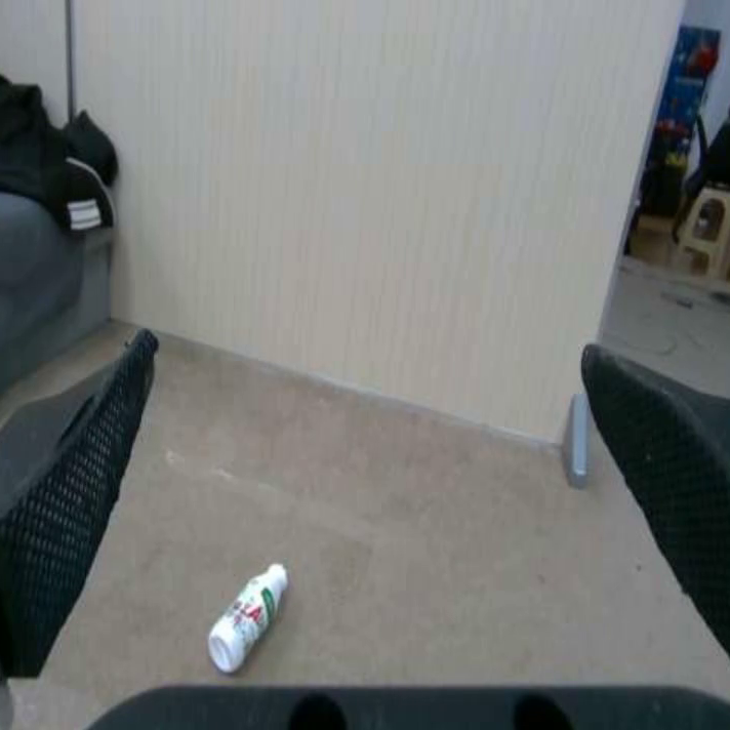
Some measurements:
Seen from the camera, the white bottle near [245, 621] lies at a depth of 628 mm.
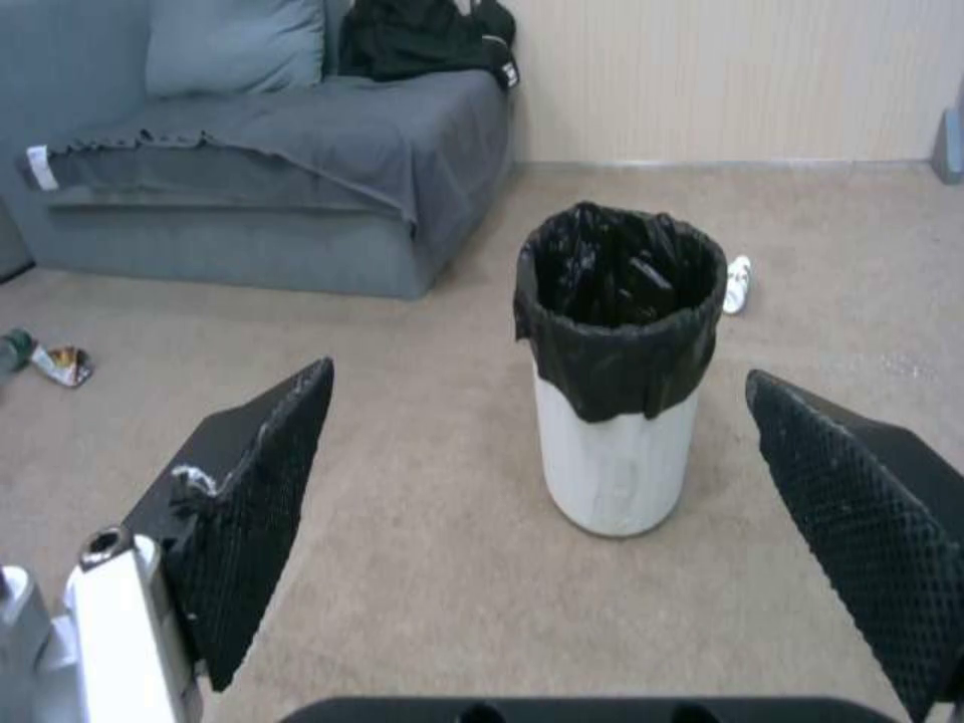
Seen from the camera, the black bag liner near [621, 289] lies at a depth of 707 mm.
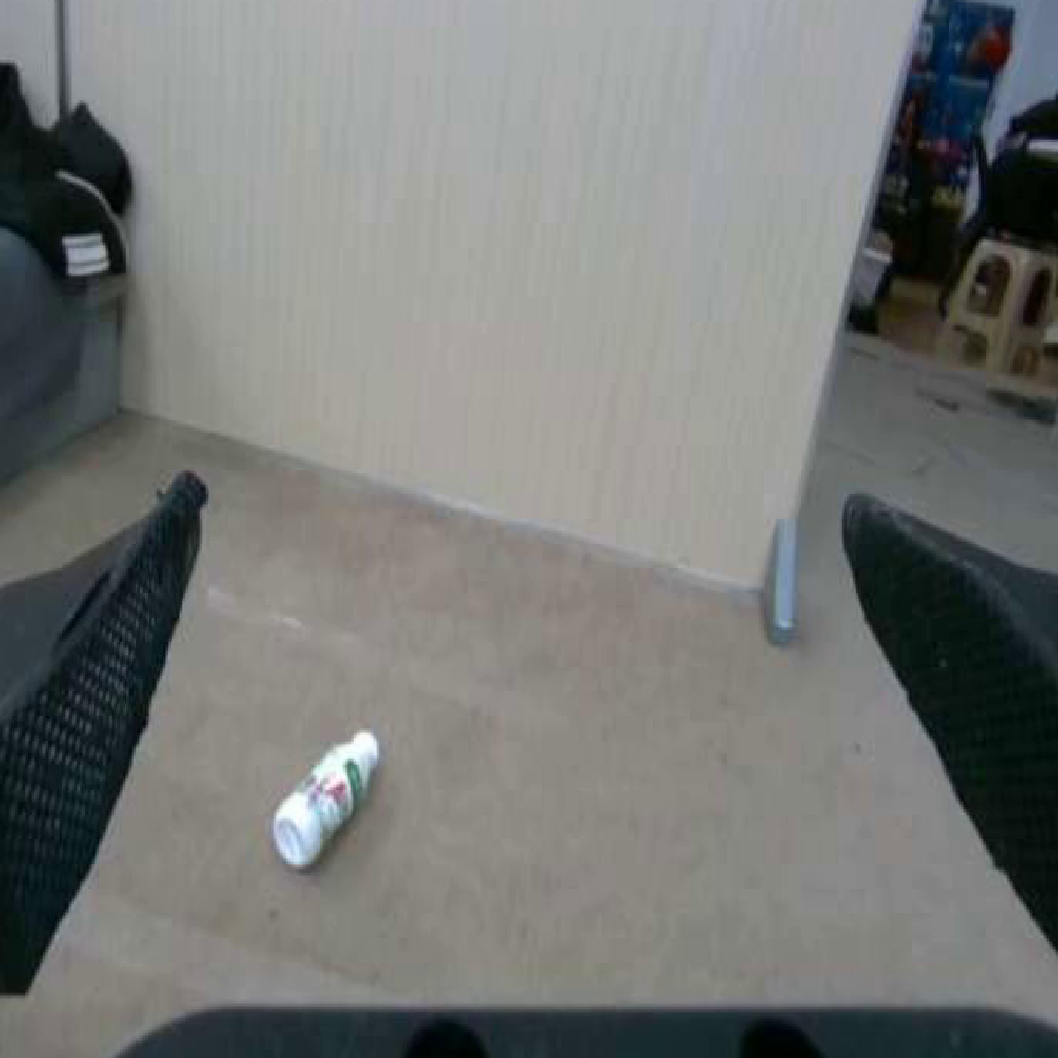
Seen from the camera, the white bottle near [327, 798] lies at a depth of 708 mm.
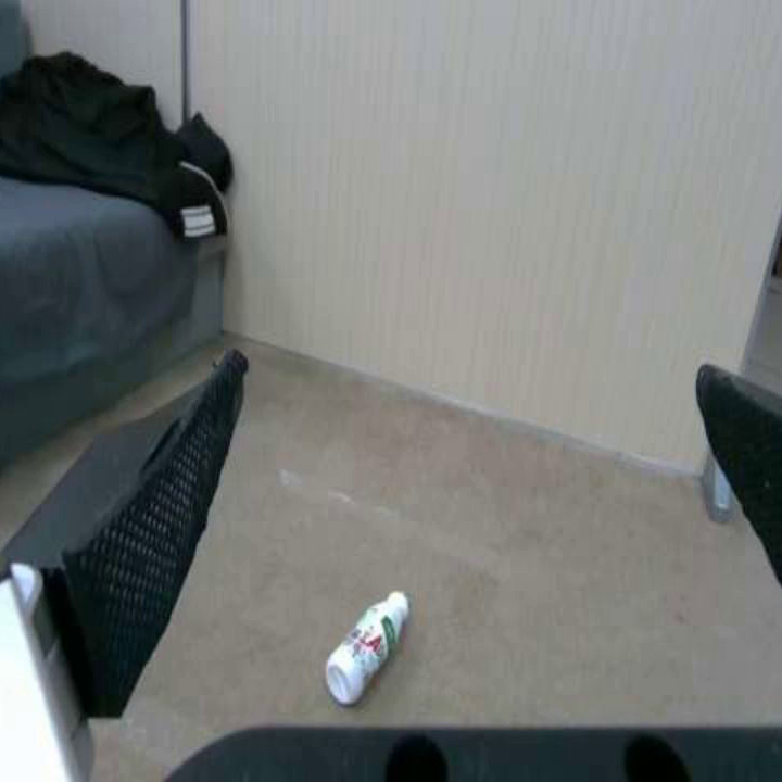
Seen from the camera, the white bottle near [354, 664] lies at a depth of 614 mm.
